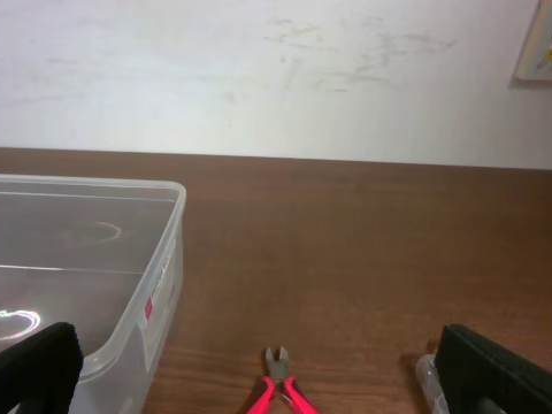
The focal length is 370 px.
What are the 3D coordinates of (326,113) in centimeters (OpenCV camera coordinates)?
(7.7, -14.6, 58.4)

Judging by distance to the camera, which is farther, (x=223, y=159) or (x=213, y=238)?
(x=223, y=159)

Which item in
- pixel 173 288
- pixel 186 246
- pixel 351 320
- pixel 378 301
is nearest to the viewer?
pixel 173 288

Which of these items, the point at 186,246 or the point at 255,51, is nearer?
the point at 186,246

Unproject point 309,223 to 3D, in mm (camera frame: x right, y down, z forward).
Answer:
(40, 20, 455)

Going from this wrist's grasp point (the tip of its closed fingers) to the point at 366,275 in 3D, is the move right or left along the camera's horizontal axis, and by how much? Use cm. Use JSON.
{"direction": "right", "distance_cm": 9.5}

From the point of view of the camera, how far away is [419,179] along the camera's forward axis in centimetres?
57.2

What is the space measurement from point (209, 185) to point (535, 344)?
0.40 m

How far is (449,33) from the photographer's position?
52.0cm

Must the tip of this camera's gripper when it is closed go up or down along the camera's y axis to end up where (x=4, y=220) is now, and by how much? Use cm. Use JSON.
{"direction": "up", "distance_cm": 2.2}

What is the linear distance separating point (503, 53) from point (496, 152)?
15.2 cm

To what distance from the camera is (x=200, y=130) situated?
60.7 centimetres

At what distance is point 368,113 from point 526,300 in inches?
13.18

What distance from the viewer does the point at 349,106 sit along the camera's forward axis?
1.893ft

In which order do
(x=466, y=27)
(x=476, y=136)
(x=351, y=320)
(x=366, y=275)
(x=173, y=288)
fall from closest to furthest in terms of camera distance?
1. (x=173, y=288)
2. (x=351, y=320)
3. (x=366, y=275)
4. (x=466, y=27)
5. (x=476, y=136)

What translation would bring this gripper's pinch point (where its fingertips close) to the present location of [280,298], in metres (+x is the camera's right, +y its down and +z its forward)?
(0.008, 0.050, 0.250)

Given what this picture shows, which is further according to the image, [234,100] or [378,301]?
[234,100]

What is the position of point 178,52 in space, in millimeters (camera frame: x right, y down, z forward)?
(-145, -230, 547)

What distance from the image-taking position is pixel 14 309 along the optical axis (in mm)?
316

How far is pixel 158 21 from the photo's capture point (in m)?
0.53

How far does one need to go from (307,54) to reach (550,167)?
43.2 centimetres

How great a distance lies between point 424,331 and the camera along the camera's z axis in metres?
0.32

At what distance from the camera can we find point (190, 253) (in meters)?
0.40

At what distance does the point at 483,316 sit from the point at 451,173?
31.4 cm

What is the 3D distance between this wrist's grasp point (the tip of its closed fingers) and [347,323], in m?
0.25

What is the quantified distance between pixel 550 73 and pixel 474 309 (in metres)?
0.39

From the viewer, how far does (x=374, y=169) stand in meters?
0.60
